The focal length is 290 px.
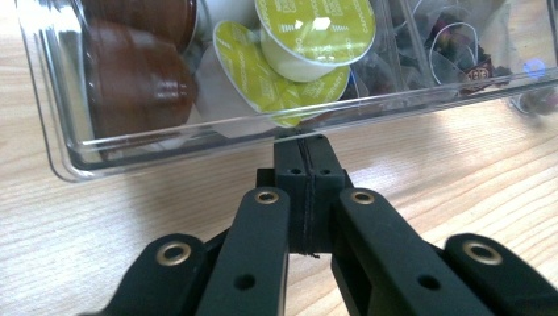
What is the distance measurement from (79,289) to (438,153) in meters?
0.250

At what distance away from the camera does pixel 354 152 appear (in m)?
0.207

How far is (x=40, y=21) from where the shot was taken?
82 mm

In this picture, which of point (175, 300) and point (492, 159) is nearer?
point (175, 300)

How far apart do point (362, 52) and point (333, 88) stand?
2.0cm

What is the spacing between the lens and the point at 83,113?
0.274 feet

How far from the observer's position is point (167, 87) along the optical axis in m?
0.102

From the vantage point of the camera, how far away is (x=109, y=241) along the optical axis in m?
0.141

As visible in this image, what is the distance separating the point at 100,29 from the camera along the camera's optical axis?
0.093 meters

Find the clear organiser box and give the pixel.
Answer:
(67, 150)

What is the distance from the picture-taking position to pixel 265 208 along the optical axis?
0.074 m

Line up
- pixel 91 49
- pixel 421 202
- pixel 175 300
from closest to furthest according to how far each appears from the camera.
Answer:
pixel 175 300
pixel 91 49
pixel 421 202

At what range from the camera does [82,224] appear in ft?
0.464

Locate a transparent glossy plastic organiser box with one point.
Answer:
[199,125]

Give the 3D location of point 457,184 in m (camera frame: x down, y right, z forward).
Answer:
(0.021, 0.138, 0.217)

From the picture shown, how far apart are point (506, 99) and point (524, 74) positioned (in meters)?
0.131

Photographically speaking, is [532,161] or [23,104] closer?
[23,104]

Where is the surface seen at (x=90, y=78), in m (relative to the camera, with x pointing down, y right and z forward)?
(-0.024, -0.057, 0.086)

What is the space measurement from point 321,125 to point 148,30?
7.6 cm
